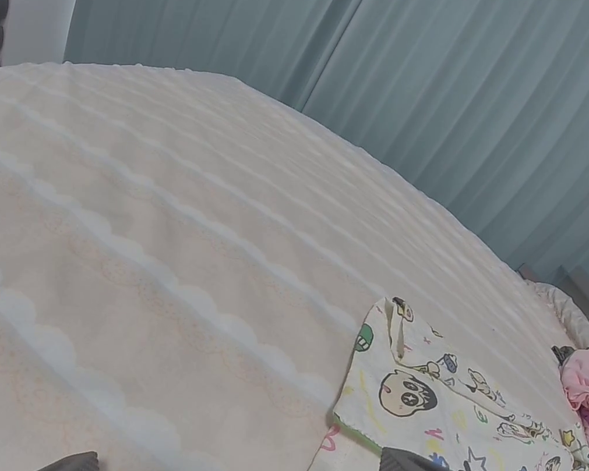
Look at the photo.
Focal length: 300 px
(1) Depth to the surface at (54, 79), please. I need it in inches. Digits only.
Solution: 14.5
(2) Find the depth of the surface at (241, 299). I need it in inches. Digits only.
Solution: 7.2
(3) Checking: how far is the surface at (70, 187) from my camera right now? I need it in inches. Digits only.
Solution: 7.3
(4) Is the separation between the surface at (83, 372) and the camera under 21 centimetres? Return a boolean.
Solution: true
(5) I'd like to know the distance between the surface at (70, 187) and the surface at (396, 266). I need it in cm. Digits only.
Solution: 34.8
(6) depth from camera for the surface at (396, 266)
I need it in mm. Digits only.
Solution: 370
